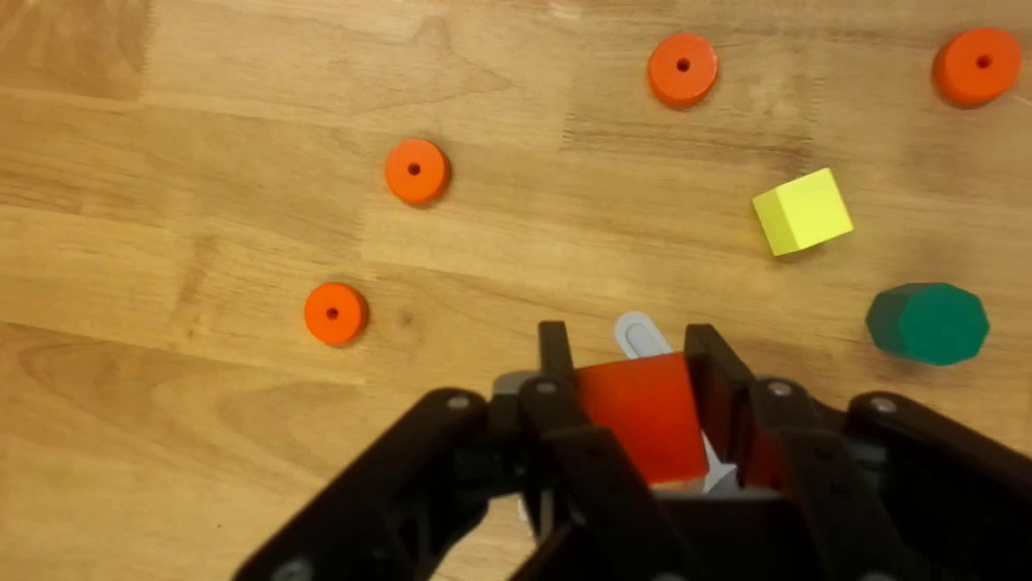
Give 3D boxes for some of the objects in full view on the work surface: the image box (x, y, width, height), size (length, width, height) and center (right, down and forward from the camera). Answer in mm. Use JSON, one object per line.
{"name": "green octagonal block", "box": [867, 283, 122, 83], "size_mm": [40, 37, 39], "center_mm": [202, 15, 296]}
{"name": "yellow cube", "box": [753, 168, 100, 88], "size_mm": [35, 34, 29], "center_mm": [146, -39, 308]}

